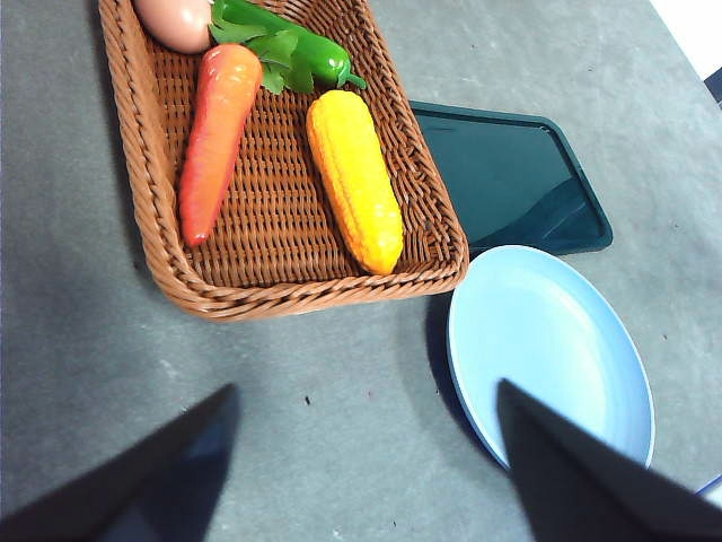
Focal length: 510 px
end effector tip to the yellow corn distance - 0.228m
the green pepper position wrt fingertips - Left by 0.059m, up by 0.093m, forward by 0.297m
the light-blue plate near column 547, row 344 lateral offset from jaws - Right by 0.147m
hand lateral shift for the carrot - Left by 0.094m
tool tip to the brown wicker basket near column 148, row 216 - 0.169m
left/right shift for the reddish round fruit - Left by 0.128m
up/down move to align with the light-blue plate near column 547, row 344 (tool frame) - Down by 0.136m
